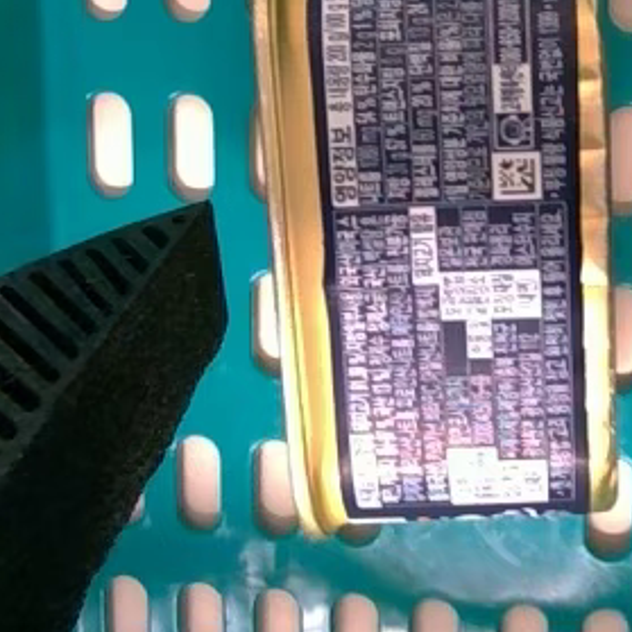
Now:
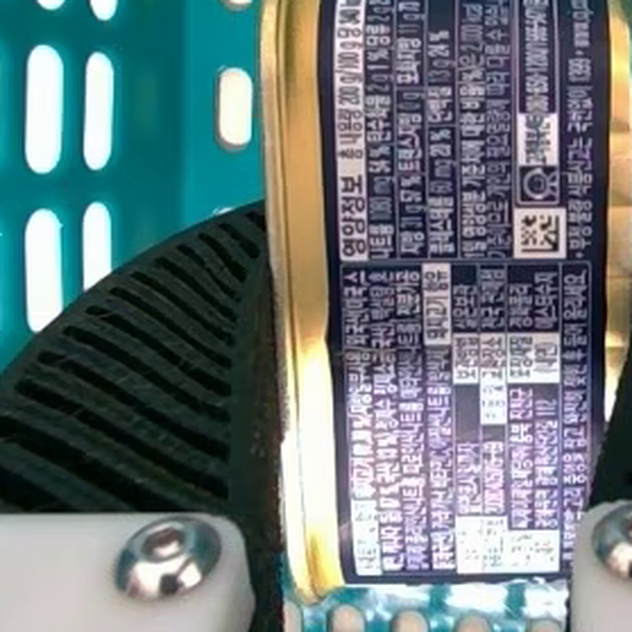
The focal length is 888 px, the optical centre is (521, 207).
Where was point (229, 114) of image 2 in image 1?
[107, 150]
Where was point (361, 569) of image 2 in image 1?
moved
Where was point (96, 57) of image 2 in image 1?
out of view
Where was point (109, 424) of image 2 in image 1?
on the gripper
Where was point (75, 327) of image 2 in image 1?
on the gripper
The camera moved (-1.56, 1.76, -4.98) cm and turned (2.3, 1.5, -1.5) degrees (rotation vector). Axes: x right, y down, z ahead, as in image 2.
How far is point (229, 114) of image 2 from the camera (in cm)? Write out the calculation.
Match in image 1: (107, 150)
Lens distortion: small
Corrected for the turn = (107, 150) rotated by (-2.3, -1.5, 1.5) degrees = (80, 174)
Disparity in x = 80 - 229 = -149 px
Pixels from centre = 80 - 521 = -441 px
Depth = (focal length × move right - pixels from centre × move ahead) / disparity = (888 × (-1.56) - (-441) × (-4.98)) / (-149) = (-1385.28 - 2196.18) / (-149) = -3581.46 / (-149) = 24.0 cm
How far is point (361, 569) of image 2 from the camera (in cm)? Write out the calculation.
Match in image 1: it moved, so can't triangulate
Depth ≈ 12.1 cm
